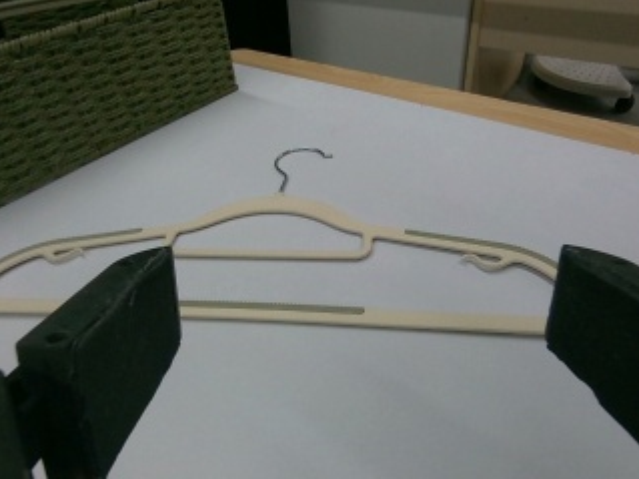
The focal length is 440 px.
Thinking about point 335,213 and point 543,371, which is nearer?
point 543,371

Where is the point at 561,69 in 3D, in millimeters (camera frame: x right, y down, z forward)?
(932, -655, 1651)

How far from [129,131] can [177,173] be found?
95 millimetres

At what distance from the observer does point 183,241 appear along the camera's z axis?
32.6 centimetres

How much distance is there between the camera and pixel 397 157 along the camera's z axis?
387mm

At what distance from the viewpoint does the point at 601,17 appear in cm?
116.1

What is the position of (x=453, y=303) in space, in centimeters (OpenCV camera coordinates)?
(8.0, 3.8, 25.7)

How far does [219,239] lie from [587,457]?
9.97 inches

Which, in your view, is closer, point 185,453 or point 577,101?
point 185,453

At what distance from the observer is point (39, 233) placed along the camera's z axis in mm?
349

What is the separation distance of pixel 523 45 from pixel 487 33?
0.118m

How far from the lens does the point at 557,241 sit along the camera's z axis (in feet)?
0.946

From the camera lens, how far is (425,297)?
263 millimetres

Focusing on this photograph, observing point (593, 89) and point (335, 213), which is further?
point (593, 89)

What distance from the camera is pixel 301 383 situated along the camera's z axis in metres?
0.227

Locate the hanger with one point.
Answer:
[271, 255]

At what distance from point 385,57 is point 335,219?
1408mm

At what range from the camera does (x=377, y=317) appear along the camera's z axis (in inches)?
9.93
